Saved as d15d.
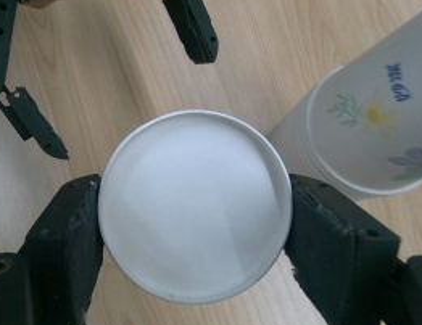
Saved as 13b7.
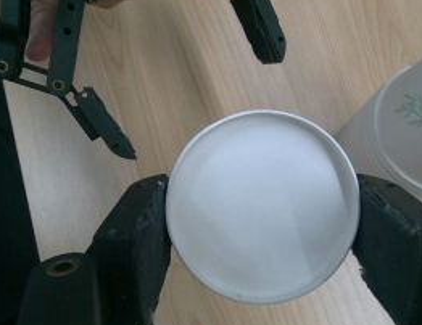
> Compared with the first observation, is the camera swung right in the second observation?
no
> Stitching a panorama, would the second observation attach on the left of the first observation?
yes
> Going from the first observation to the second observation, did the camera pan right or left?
left
